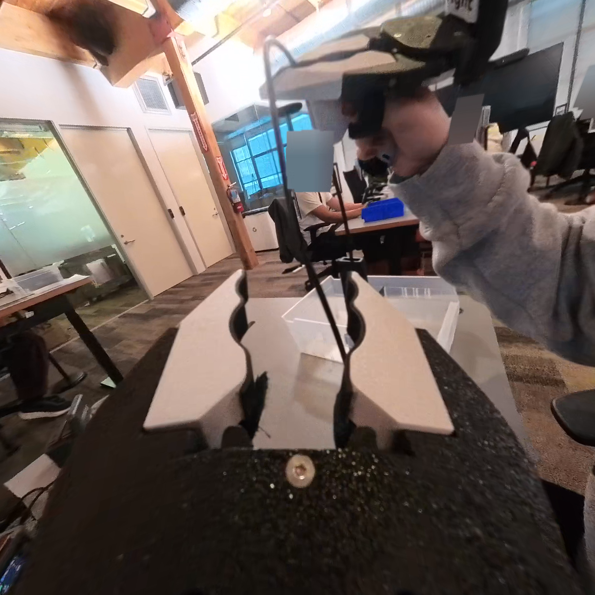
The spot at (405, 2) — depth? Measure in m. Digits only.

3.53

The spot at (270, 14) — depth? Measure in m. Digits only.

3.88

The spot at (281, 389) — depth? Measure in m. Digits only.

0.48

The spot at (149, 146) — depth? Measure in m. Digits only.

3.94

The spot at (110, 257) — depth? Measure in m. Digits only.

3.59

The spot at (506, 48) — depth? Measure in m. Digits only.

4.14

